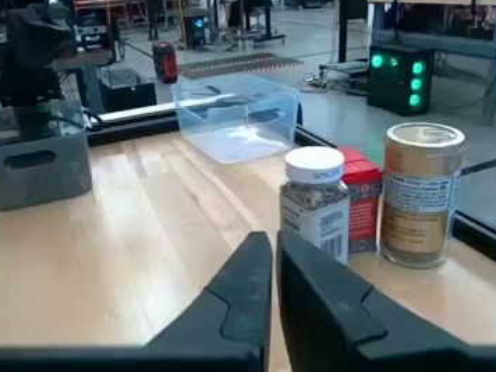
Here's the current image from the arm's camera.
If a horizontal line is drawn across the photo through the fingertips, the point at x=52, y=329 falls below it.
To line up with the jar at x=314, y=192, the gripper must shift right.
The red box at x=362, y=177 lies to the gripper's right.
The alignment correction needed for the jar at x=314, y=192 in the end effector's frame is 5.3 cm to the right and 6.8 cm down.
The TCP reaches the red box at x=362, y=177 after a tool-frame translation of 10.1 cm to the right, 7.2 cm down and 25.4 cm forward.
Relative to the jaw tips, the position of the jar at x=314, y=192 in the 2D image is higher.
